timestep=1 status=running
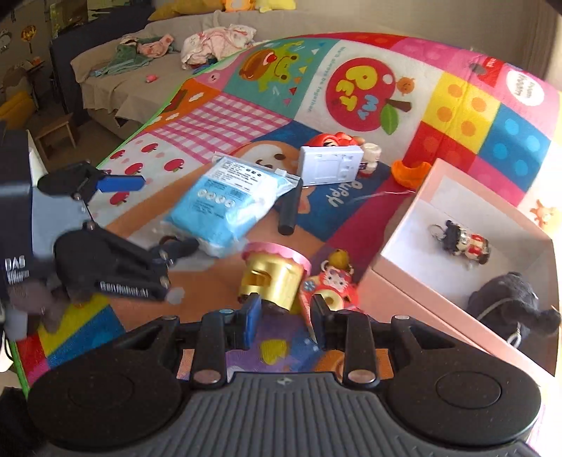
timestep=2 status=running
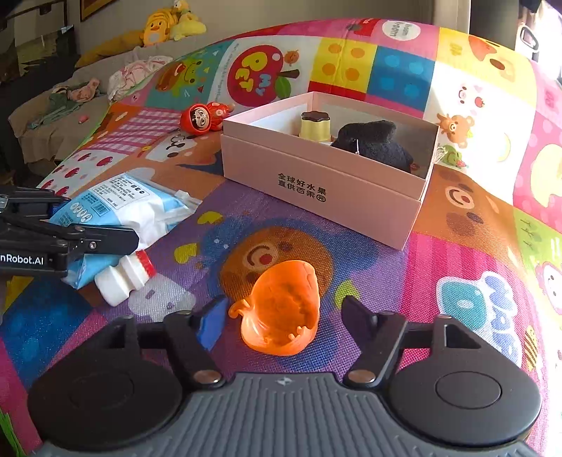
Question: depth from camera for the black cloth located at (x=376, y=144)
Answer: 0.200 m

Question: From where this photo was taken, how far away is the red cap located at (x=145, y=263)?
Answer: 0.165 m

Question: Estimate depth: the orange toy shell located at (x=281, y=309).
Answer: 0.127 m

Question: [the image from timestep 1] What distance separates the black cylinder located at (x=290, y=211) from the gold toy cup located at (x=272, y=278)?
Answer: 0.101 m

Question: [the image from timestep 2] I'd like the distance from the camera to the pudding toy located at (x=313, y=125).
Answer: 0.316 m

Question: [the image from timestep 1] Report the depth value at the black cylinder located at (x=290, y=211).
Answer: 0.267 m

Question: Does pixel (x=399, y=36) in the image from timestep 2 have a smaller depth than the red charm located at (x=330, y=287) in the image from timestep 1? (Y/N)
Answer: N

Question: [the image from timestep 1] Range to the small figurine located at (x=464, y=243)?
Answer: 0.239 m

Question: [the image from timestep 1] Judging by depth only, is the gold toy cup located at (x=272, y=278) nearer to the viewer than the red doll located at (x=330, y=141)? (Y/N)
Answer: Y

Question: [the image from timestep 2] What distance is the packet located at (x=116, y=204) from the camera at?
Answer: 0.156 m

